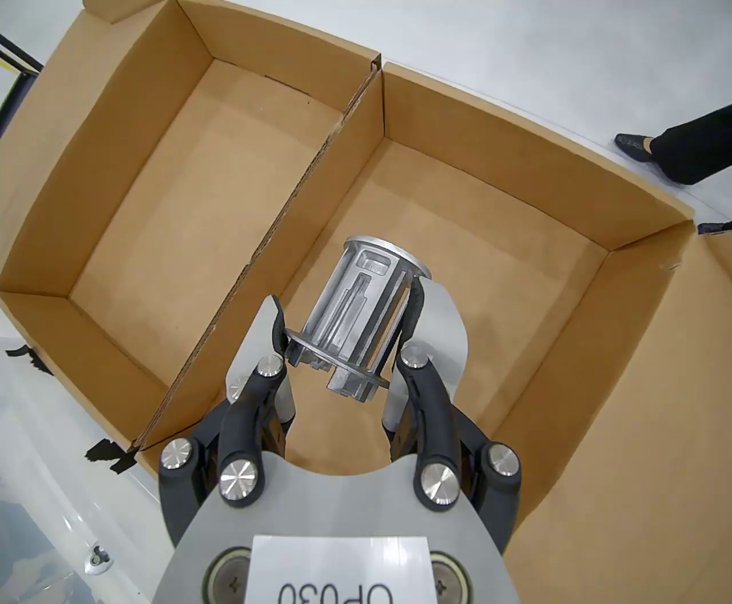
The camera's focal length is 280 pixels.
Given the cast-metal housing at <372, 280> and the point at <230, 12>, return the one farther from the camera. point at <230, 12>
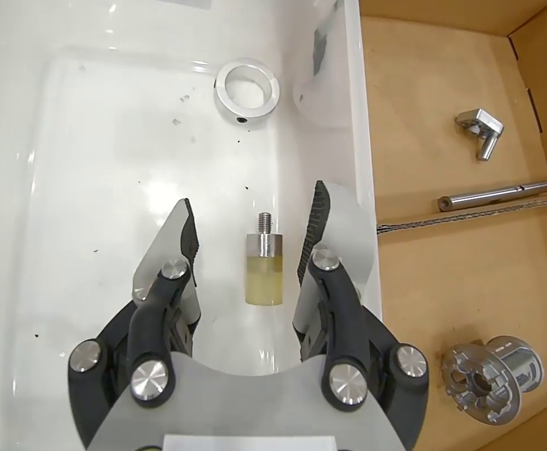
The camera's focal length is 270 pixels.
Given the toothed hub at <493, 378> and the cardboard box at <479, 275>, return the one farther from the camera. cardboard box
